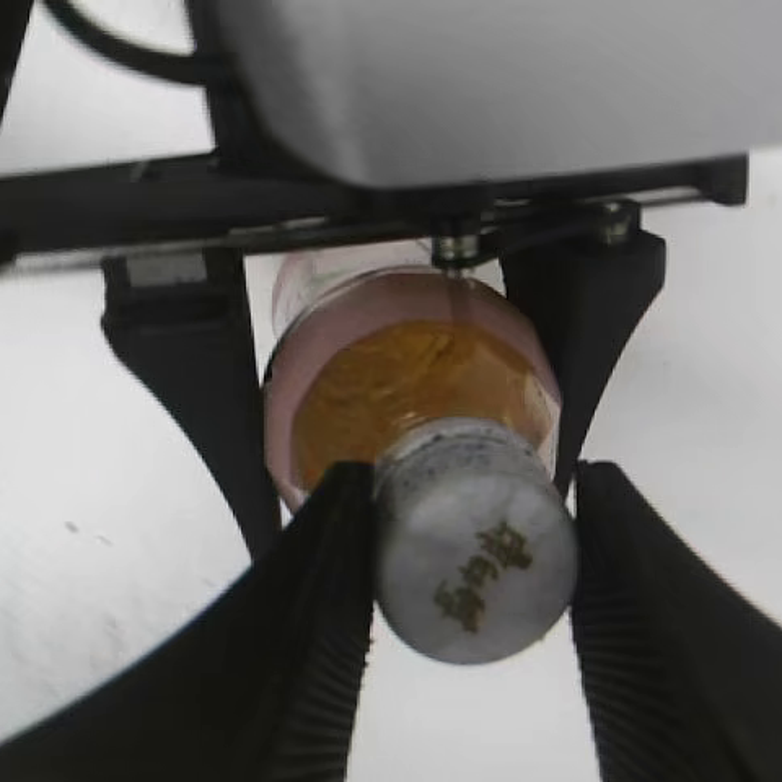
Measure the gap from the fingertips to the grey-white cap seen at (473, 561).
approximately 2.0 cm

